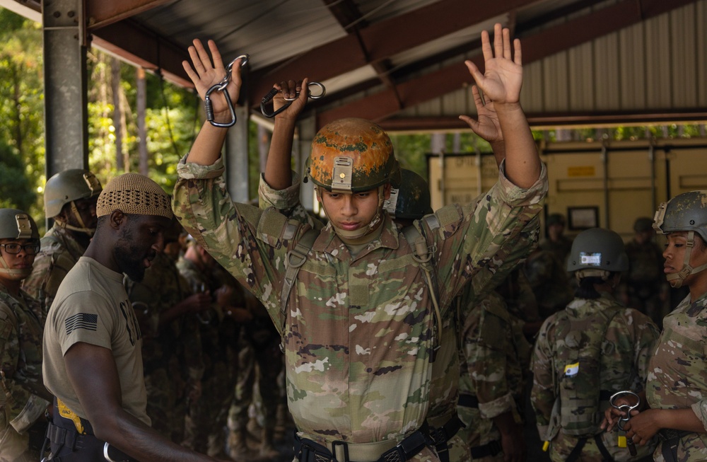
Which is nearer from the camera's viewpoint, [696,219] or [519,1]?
[696,219]

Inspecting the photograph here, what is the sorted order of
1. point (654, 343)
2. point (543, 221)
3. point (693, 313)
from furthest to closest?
1. point (543, 221)
2. point (654, 343)
3. point (693, 313)

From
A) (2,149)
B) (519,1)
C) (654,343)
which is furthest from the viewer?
(2,149)

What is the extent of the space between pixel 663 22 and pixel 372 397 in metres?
11.0

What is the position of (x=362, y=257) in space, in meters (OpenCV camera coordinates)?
(0.03, 0.10, 3.19)

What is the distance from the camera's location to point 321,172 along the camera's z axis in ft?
10.1

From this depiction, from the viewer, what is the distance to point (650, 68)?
12.5 m

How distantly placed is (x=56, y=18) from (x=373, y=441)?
437 cm

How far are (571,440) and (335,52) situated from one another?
21.8ft

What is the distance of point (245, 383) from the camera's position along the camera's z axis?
962cm

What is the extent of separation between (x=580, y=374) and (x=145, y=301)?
347 centimetres

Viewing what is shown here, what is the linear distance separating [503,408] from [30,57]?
23.3 metres

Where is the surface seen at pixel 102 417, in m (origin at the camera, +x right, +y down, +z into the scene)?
(-0.95, 0.71, 3.06)

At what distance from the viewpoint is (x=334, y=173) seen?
302 centimetres

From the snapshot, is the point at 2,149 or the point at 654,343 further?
the point at 2,149

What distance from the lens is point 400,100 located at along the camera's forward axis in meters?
13.5

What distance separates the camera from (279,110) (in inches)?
133

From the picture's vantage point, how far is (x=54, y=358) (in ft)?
10.9

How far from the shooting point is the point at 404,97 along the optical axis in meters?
13.6

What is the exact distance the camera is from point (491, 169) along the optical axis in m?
12.2

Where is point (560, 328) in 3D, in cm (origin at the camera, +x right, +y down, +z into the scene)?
(130, 61, 508)

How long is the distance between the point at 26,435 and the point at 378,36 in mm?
7227
